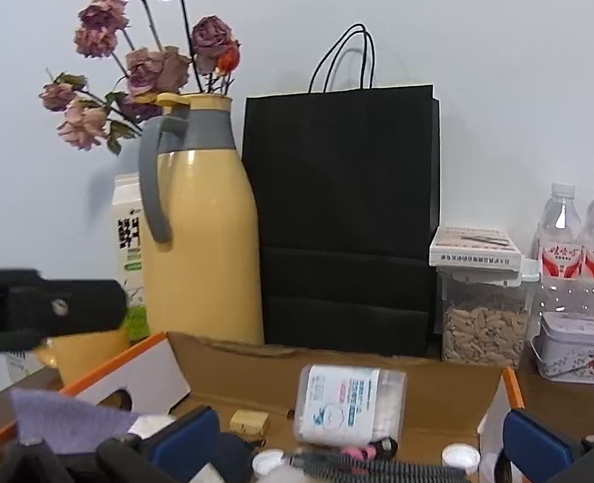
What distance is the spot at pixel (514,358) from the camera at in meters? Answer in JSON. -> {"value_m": 0.438}
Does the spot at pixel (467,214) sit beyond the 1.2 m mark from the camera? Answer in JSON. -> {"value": false}
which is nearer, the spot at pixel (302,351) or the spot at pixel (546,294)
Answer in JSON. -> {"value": "spot at pixel (302,351)"}
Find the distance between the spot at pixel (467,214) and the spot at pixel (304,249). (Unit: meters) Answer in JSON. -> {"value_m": 0.230}
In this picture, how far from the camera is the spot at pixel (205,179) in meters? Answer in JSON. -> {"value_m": 0.449}
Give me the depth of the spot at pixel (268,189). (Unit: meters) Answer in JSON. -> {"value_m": 0.567}
